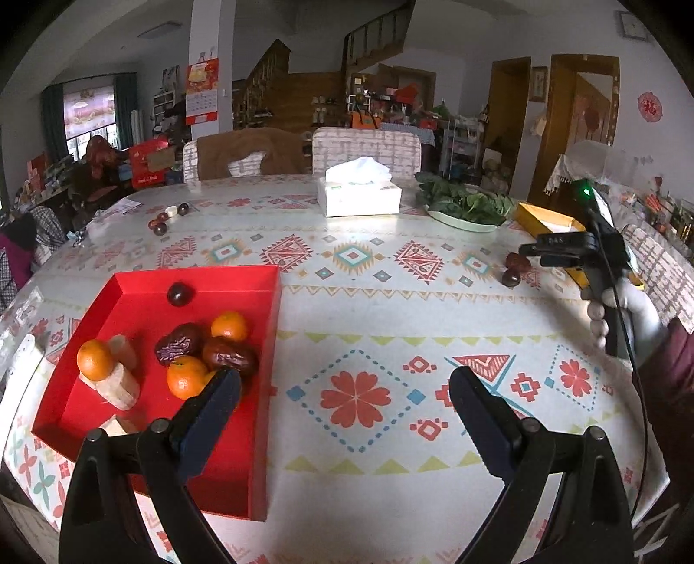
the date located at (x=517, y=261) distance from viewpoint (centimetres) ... 33.8
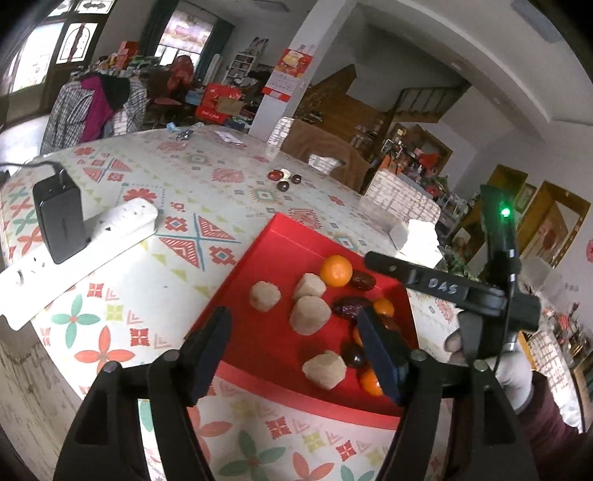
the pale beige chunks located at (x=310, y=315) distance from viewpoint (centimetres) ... 20.3
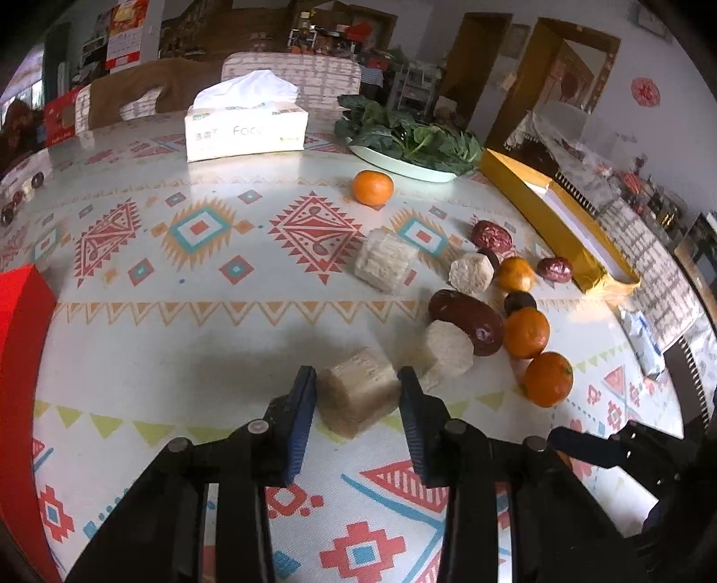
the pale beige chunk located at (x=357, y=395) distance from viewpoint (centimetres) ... 9.7
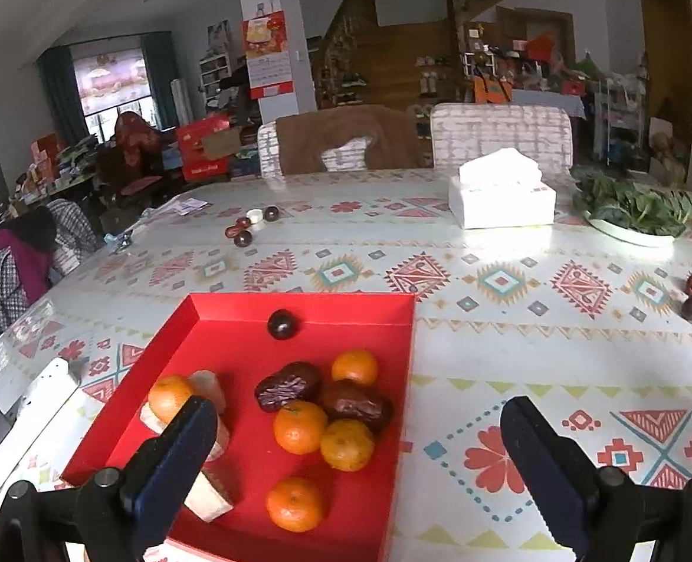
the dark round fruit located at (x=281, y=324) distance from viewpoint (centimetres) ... 31.1
